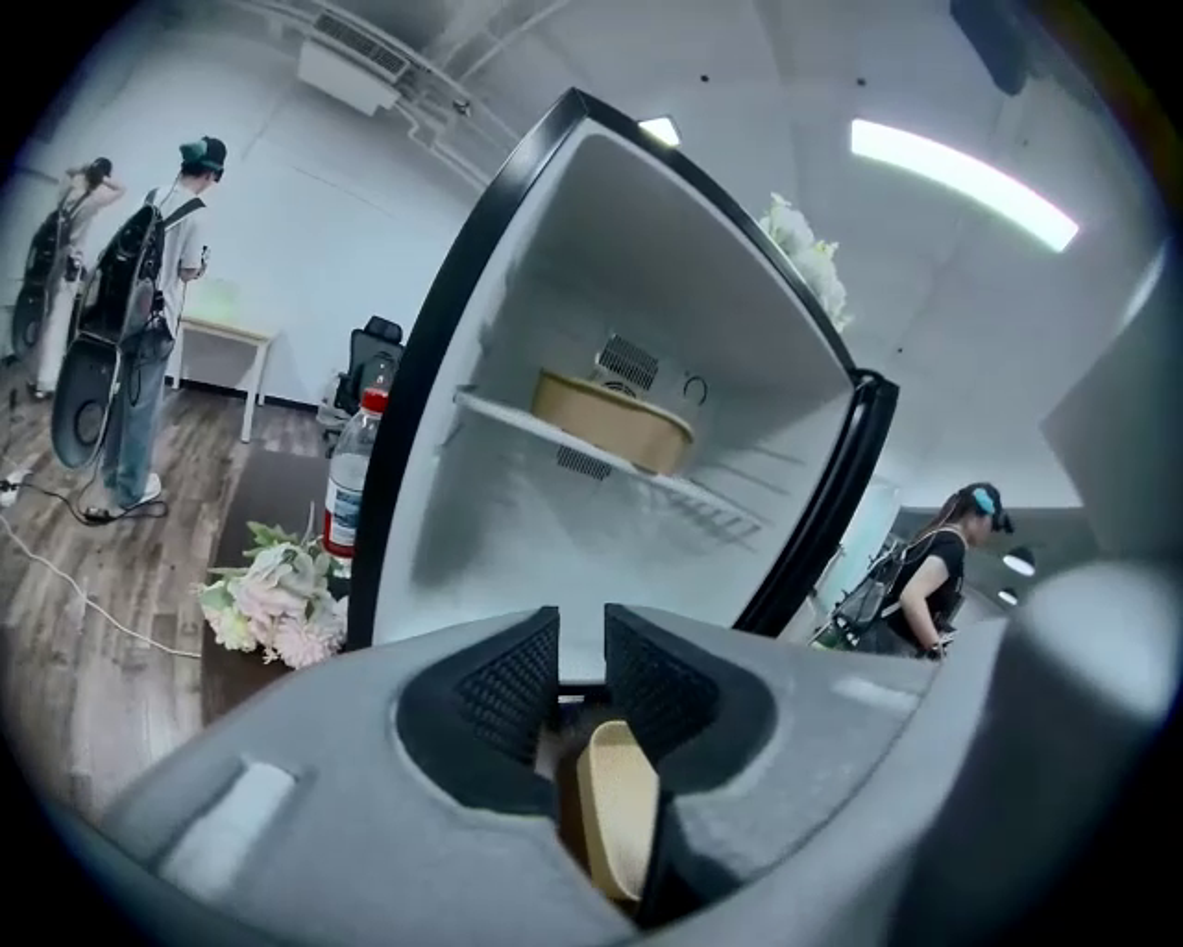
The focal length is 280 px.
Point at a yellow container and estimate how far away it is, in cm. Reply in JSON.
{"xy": [614, 422], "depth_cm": 22.5}
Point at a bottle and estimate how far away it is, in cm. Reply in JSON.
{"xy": [352, 485], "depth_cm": 24.2}
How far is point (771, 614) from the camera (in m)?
0.28
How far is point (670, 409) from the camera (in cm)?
42.2
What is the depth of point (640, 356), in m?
0.38
